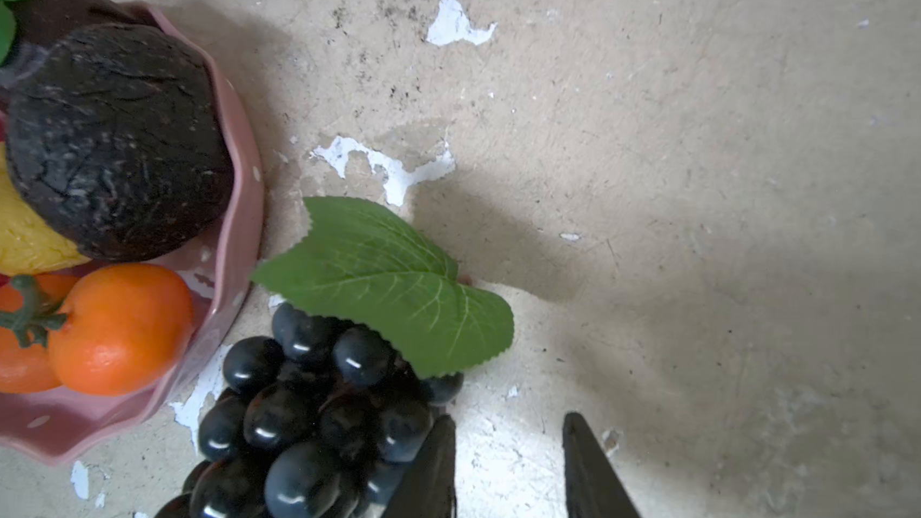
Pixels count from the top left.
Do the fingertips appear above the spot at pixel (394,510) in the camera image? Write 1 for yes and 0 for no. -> 1
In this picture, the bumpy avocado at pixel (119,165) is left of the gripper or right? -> Left
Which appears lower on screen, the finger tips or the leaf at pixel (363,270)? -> The finger tips
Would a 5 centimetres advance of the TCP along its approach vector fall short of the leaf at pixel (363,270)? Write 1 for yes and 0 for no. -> 0
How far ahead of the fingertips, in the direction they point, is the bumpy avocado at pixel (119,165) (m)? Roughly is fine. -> 0.05 metres
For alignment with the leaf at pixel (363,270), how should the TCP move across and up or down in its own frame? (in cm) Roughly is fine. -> Left: 4 centimetres, up: 3 centimetres
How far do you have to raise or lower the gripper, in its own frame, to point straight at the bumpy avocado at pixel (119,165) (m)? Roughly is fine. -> Up: 0.05 metres
